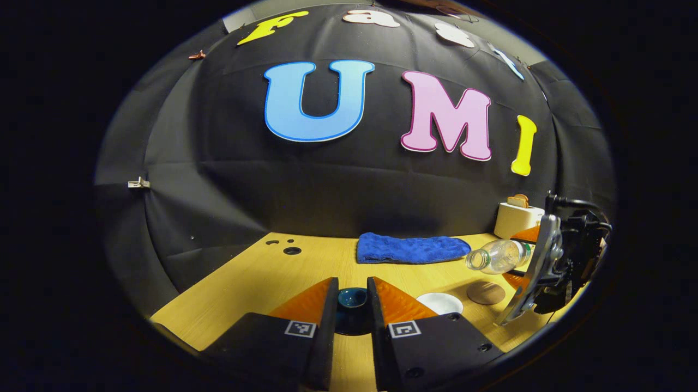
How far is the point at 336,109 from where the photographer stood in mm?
414

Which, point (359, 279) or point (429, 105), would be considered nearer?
point (359, 279)

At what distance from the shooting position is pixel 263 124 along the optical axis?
417mm

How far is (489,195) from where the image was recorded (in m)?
0.536

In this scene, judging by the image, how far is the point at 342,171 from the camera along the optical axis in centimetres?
49.9

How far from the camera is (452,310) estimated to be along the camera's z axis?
0.208 metres

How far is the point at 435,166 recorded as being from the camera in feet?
1.627

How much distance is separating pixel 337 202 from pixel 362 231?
14.6cm

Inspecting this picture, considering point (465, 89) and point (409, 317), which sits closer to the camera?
point (409, 317)

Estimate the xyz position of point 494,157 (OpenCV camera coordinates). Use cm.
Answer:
(52.2, -17.7, 47.5)

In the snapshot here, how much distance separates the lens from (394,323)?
0.063 m

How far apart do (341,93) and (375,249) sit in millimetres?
504

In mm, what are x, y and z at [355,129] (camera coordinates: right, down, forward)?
(6, -218, 449)

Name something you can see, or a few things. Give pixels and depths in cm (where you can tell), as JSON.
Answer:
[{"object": "dark teal teacup lid", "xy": [352, 300]}, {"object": "folded blue towel", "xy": [411, 249], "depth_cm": 50.6}, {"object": "white teacup", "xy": [440, 302], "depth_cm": 24.2}, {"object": "white toaster", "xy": [518, 218]}, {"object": "round brown coaster", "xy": [486, 292], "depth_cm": 24.4}]

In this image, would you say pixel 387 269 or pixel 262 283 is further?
pixel 387 269

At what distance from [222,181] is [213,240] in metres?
0.267

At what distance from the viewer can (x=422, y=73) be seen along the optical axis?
0.380 meters

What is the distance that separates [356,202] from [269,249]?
0.321 meters
